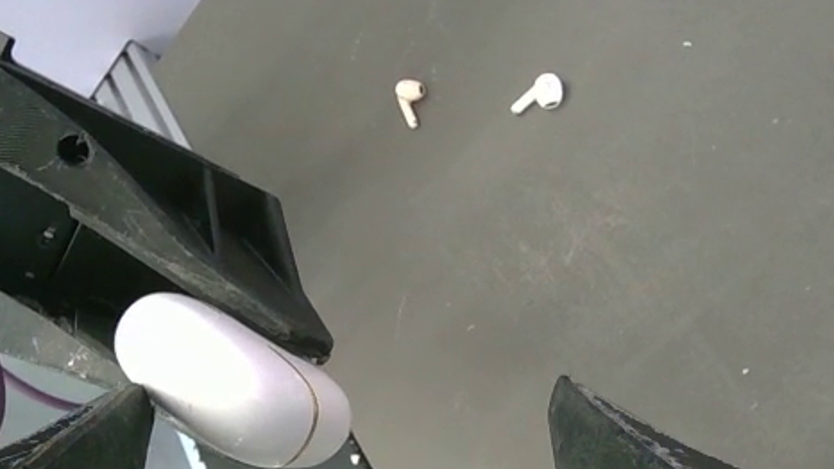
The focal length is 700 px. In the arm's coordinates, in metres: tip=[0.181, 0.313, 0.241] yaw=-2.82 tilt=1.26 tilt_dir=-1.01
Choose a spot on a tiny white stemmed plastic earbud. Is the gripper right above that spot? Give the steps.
Tiny white stemmed plastic earbud: at (544, 93)
Going straight down, the gripper lands at: (645, 466)
Offset right in the image ≈ -0.028 m
Offset up in the image ≈ 0.206 m
Image right, in the arm's axes = (cos(yaw), sin(yaw)) = (cos(-2.82), sin(-2.82)) = (-0.949, -0.316)
Image up, in the arm's axes = (-sin(yaw), cos(yaw)) = (0.316, -0.949)
Move = offset right · image right + offset up · image up = -0.028 · (-0.949, -0.316) + 0.206 · (0.316, -0.949) = (0.092, -0.187) m
Goal = tip + move = (0.181, 0.313) + (0.092, -0.187) = (0.273, 0.126) m
Length of the move = √(0.092² + (-0.187)²) = 0.208 m
Lined up (within 0.02 m)? 0.208 ≥ 0.02, so no
